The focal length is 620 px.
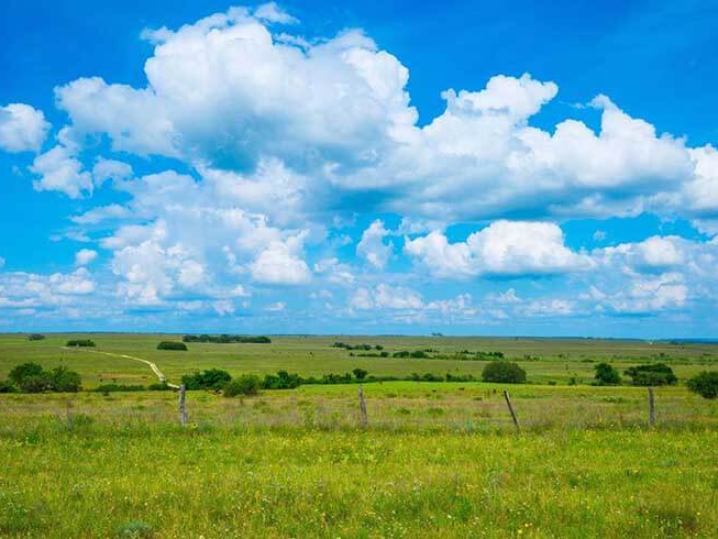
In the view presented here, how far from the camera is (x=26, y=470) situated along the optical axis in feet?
51.2

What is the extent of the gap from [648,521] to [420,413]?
2286 centimetres

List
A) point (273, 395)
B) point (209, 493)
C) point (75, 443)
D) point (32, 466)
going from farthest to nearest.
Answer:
point (273, 395)
point (75, 443)
point (32, 466)
point (209, 493)

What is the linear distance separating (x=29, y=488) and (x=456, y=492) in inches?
357

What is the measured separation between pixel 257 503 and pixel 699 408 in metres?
24.6

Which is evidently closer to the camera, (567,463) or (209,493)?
(209,493)

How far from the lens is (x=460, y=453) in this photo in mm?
18329

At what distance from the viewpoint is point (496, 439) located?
21.0 m

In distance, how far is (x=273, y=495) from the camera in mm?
12649

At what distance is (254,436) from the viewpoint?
866 inches

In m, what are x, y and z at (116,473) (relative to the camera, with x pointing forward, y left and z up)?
(15.19, 5.96, -5.01)

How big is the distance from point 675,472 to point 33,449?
18005 mm

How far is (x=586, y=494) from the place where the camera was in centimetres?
1308

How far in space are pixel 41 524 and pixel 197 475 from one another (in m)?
4.32

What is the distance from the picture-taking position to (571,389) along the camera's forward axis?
235 ft

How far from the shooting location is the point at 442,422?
82.7 ft

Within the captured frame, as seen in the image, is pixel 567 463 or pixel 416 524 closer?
pixel 416 524

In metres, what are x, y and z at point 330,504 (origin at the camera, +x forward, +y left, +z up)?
(12.15, 0.56, -4.59)

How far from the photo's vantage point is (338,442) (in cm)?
2035

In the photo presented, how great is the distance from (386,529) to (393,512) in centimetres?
100

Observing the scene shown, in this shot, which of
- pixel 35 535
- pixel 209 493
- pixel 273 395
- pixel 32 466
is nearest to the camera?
pixel 35 535

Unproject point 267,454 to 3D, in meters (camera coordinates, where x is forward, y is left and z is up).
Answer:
(18.14, 2.67, -5.42)

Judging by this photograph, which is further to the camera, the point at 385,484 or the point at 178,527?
the point at 385,484
